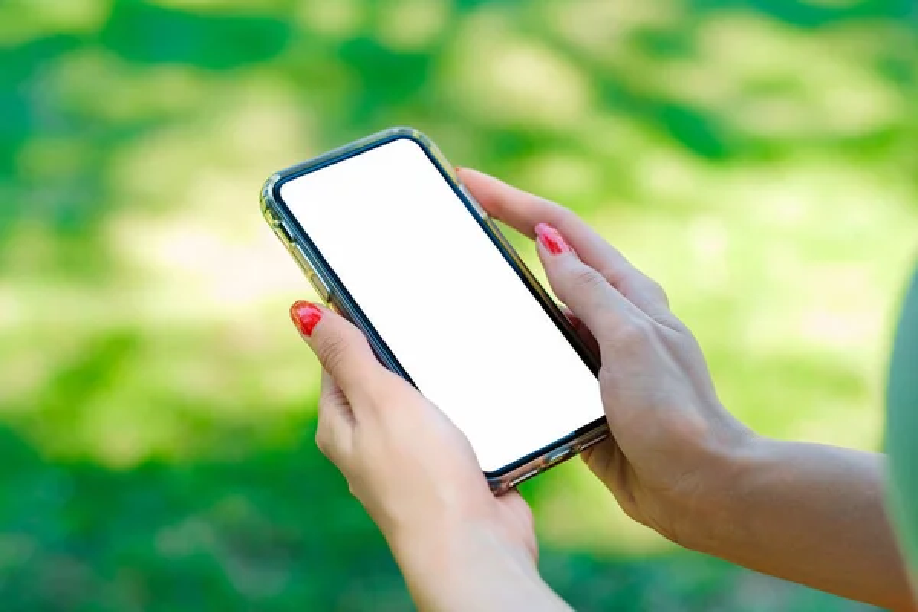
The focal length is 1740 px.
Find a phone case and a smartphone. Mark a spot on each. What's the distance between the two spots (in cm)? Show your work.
Phone case: pixel (374, 338), depth: about 66.4 cm
Smartphone: pixel (442, 299), depth: about 68.9 cm
Difference in the image plane: about 3.0 cm
Depth difference = 68.9 - 66.4 = 2.5 cm
Total distance = sqrt(difference in the image plane^2 + depth difference^2) = sqrt(3.0^2 + 2.5^2) = 3.9 cm
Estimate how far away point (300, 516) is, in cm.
80.5
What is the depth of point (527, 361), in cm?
67.5
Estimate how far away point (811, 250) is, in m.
0.931
